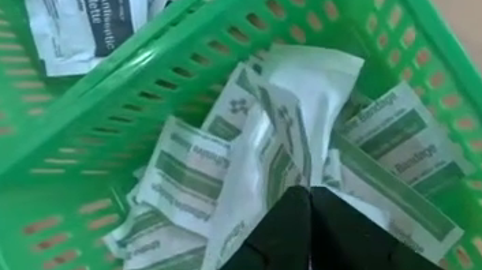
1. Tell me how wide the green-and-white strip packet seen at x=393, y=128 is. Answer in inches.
0.8 inches.
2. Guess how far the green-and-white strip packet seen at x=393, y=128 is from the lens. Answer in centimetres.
13.5 centimetres.
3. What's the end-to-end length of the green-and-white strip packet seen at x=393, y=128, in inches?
1.3 inches.
